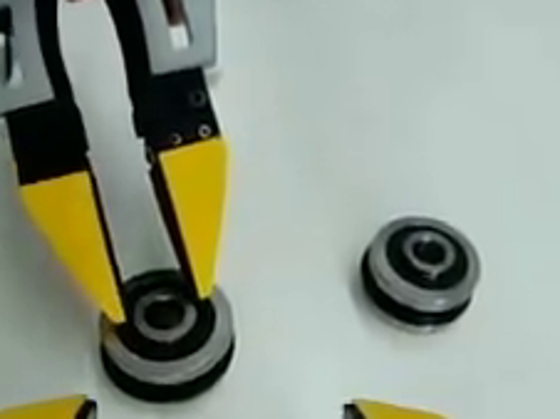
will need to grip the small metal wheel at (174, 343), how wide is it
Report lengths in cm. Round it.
Something like 4 cm.
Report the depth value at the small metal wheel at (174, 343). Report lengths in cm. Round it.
Roughly 15 cm from the viewpoint.
